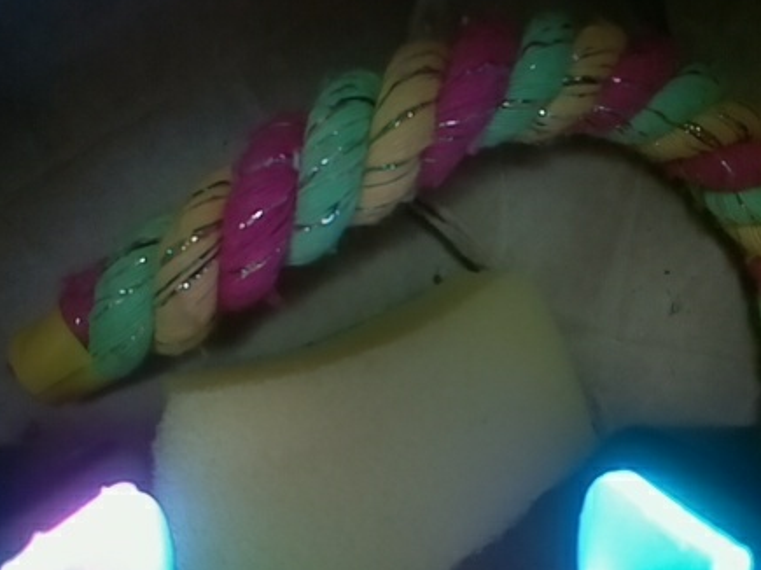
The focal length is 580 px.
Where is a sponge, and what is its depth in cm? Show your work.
Location: (338, 471)
Endpoints: (177, 562), (586, 417)
Apparent size = sqrt((586 - 177)**2 + (562 - 417)**2) = 434 px
True size ~ 6.6 cm
Distance = focal length * true size / apparent size = 580 * 6.6 / 434 = 8.8 cm
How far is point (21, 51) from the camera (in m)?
0.076
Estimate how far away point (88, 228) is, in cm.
8.4
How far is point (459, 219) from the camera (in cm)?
9.5
